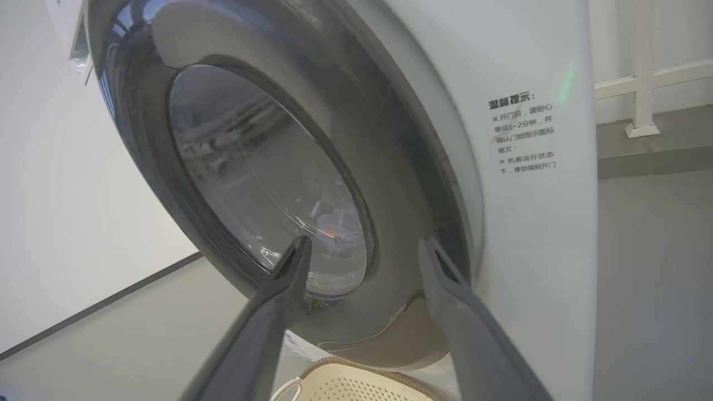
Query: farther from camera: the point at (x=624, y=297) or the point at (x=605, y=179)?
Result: point at (x=605, y=179)
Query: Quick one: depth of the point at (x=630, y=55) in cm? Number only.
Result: 62.6
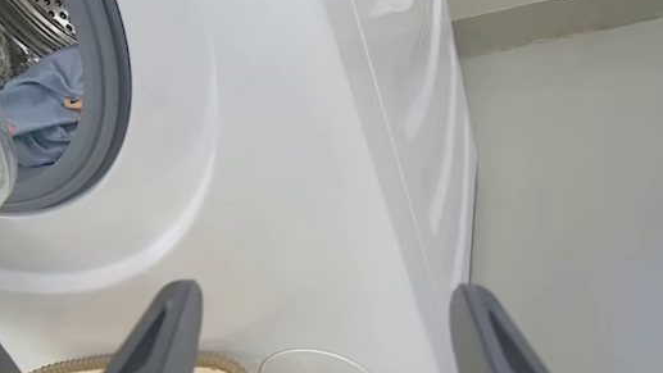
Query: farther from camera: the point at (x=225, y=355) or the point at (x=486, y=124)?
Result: point at (x=486, y=124)
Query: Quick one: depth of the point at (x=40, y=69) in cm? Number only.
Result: 49.0
